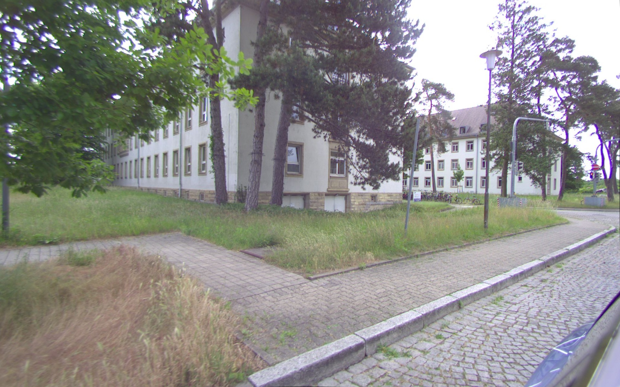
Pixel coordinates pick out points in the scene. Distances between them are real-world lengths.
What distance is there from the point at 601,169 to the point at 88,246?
151 feet

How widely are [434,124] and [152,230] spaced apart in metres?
59.5

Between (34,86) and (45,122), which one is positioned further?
(45,122)

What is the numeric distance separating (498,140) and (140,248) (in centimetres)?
3772

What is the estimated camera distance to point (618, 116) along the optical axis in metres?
32.9

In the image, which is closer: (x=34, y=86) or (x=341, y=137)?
(x=34, y=86)

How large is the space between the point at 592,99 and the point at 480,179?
25.4m

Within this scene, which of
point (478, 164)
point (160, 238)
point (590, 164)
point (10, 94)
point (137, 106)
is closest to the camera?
point (10, 94)

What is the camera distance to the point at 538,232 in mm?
10633

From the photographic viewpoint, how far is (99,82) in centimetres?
326

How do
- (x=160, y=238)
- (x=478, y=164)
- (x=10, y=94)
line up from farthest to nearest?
(x=478, y=164)
(x=160, y=238)
(x=10, y=94)

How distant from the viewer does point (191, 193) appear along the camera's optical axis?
78.9 feet

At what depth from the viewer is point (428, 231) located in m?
8.42

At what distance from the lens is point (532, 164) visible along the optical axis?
102ft

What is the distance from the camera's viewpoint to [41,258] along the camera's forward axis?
19.3 ft

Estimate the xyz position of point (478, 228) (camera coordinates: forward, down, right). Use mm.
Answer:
(9616, 1105, 5184)

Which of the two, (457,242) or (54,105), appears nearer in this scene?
(54,105)

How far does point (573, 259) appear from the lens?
7.43 meters

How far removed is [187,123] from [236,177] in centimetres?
967

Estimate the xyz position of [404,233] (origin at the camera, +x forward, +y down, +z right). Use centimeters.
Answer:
(742, 97, 228)

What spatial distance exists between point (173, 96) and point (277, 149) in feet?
39.4

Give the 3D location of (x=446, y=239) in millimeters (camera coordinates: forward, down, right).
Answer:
(7853, 1183, 3451)

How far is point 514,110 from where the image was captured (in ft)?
113
